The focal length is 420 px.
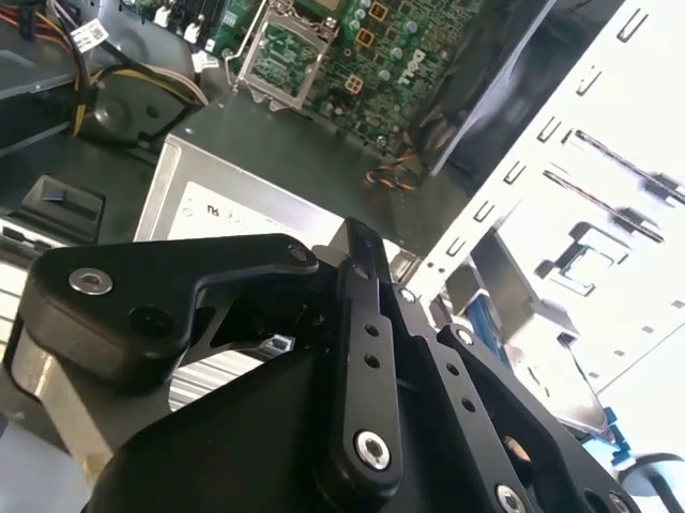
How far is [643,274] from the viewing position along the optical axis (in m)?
0.418

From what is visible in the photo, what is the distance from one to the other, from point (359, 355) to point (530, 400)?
46mm

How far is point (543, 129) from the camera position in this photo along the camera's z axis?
0.587 feet

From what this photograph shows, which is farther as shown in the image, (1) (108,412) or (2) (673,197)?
(2) (673,197)

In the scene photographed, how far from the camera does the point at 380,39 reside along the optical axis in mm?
302

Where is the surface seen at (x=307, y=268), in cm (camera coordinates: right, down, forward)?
(-0.9, 0.3, 10.8)

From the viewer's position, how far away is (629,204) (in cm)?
37.1

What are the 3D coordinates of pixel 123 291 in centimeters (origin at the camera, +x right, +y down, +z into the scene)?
(-3.8, 0.6, 7.3)

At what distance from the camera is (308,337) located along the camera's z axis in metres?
0.111

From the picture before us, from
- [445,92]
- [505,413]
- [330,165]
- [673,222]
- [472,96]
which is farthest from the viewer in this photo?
[673,222]

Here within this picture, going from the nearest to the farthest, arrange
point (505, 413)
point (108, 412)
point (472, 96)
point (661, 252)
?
1. point (108, 412)
2. point (505, 413)
3. point (472, 96)
4. point (661, 252)

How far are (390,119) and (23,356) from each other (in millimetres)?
303

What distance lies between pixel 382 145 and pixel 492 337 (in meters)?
0.180

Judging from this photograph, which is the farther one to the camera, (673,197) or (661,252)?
(661,252)

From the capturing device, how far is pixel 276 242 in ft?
0.366

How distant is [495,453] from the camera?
71 millimetres

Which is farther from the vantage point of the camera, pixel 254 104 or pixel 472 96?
pixel 254 104

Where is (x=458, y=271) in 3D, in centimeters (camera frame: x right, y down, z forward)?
(11.4, 1.6, 41.2)

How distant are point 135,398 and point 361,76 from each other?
29.7 centimetres

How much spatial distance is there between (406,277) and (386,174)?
100 mm

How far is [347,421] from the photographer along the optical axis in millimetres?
64

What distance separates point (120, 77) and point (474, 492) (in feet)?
1.216

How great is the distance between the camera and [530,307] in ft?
0.912
